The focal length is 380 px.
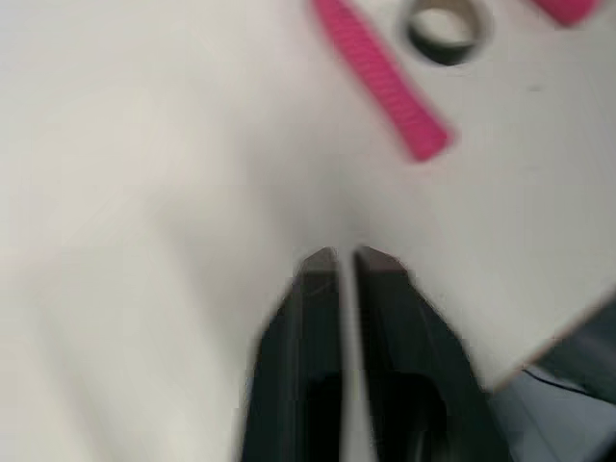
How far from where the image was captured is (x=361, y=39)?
176 millimetres

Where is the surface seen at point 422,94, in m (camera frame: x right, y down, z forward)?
(0.057, -0.067, 0.190)

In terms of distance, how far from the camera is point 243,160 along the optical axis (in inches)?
6.67

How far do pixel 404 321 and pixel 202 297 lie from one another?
103mm

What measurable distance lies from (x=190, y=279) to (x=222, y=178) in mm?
45

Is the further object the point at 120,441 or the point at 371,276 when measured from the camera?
the point at 120,441

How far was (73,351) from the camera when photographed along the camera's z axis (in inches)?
5.66

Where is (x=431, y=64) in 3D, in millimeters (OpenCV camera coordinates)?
(64, -85, 195)

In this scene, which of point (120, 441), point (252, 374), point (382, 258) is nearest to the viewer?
point (252, 374)

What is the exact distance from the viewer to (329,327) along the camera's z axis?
0.215 feet

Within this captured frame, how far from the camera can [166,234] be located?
157 millimetres

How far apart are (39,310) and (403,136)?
0.545 ft

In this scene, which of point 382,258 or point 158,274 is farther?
point 158,274

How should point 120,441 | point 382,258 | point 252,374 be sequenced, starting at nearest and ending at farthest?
1. point 252,374
2. point 382,258
3. point 120,441

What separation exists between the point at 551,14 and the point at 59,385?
293mm

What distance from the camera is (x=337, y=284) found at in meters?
0.07

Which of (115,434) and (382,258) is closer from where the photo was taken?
(382,258)

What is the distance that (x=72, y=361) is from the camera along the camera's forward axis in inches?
5.63

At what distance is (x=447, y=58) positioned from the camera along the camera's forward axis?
0.20 m

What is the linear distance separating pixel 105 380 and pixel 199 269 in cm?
5.4

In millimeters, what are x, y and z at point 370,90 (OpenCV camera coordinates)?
(28, -63, 174)

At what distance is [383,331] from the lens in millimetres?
66

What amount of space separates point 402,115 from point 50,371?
6.95 inches
